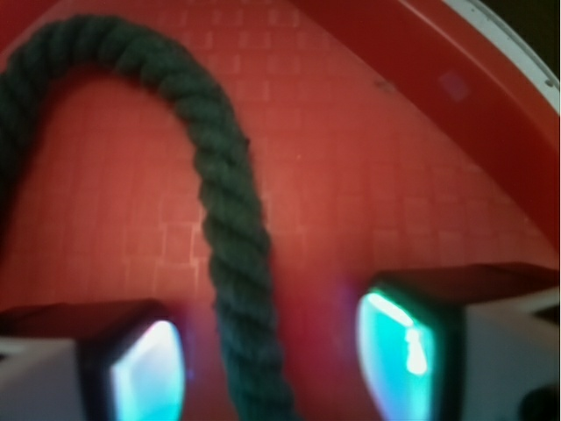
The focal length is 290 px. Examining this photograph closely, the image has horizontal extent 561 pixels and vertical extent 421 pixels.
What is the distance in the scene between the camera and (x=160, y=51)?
0.073 metres

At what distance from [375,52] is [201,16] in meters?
0.051

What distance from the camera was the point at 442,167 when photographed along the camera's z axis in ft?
0.242

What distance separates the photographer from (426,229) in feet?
0.231

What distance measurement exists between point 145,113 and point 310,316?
67 millimetres

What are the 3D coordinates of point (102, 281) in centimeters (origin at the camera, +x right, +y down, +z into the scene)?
(-3.9, 1.6, 6.8)

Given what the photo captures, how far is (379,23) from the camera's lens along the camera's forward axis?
71 mm

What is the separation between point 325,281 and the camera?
0.223 ft

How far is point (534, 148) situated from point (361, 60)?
49 millimetres

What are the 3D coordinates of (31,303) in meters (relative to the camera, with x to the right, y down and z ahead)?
(-0.059, 0.022, 0.067)

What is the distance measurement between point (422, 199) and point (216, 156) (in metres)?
0.053

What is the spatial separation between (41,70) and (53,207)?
1.55 inches

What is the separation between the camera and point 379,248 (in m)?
0.070

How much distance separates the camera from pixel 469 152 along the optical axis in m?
0.074

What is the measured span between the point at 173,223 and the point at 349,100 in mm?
56

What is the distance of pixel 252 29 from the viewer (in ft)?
0.265

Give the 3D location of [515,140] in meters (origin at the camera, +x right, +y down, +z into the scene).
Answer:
(0.060, -0.018, 0.065)

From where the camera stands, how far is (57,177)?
0.239 ft
